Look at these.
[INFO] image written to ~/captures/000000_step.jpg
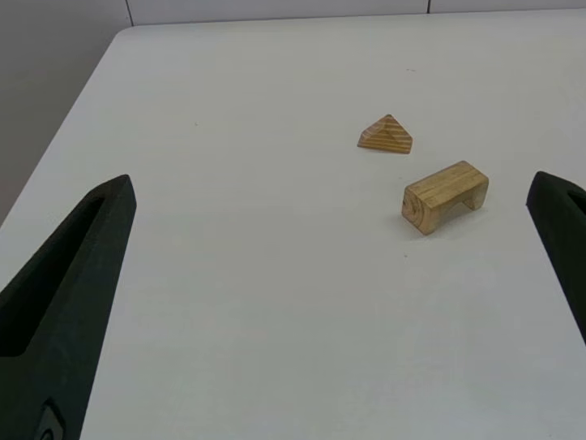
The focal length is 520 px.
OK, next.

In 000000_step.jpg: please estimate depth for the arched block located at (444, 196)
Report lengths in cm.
38.4 centimetres
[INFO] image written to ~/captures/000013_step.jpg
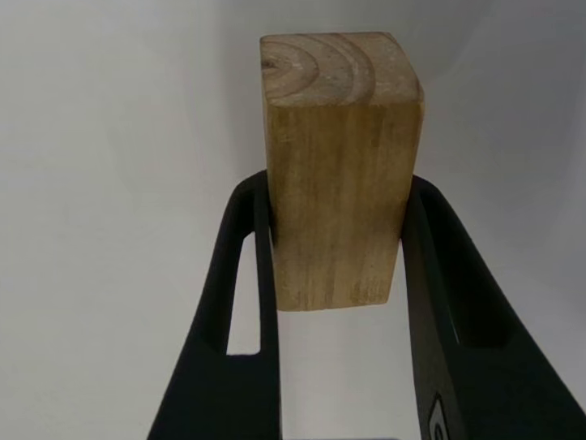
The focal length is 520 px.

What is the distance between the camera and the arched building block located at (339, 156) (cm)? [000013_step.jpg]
10.0 centimetres
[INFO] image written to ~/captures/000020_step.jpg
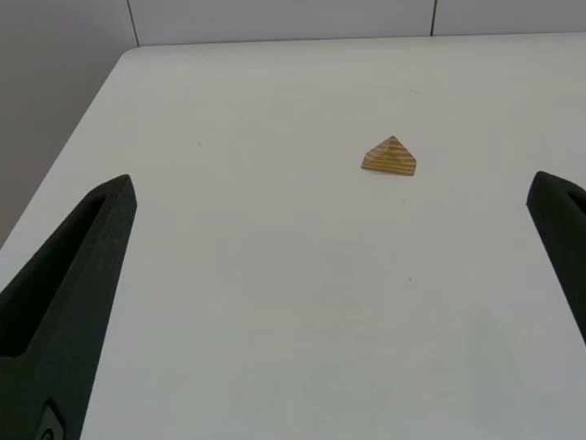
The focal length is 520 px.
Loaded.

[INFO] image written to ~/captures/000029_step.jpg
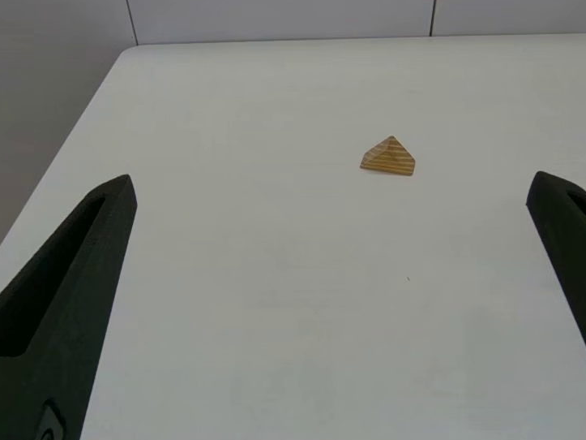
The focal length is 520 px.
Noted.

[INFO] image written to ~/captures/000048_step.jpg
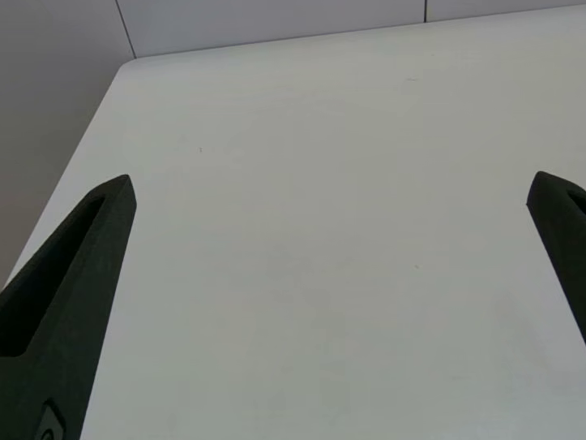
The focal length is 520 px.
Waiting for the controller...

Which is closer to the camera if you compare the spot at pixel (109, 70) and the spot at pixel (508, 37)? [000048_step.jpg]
the spot at pixel (508, 37)
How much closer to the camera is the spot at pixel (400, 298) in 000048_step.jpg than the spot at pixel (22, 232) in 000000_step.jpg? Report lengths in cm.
6.2 centimetres
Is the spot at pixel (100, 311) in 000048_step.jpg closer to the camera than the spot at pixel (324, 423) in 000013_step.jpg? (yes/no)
yes
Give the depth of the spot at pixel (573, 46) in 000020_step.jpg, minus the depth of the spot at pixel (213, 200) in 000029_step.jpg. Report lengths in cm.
19.4 centimetres
